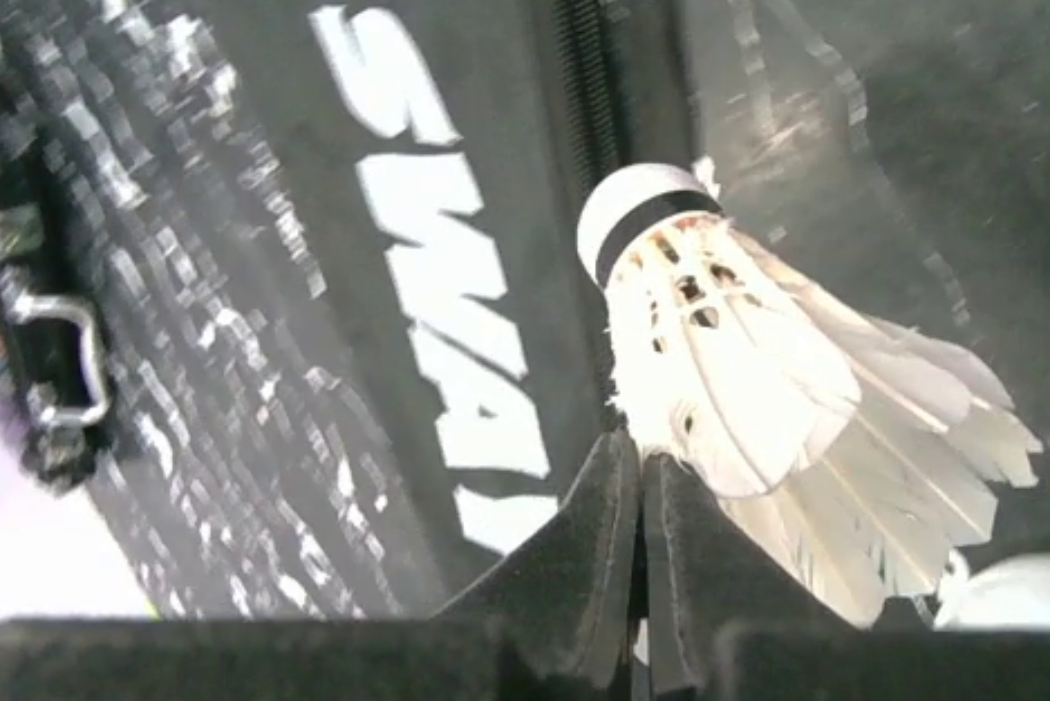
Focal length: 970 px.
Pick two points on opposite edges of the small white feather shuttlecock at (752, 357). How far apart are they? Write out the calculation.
Physical span ~ 8.8 cm
Opposite edges: (582, 216), (977, 543)
Apparent span = sqrt((977 - 582)**2 + (543 - 216)**2) = 513 px
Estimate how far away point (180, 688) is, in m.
0.032
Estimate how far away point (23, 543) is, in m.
0.774
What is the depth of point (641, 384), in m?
0.154
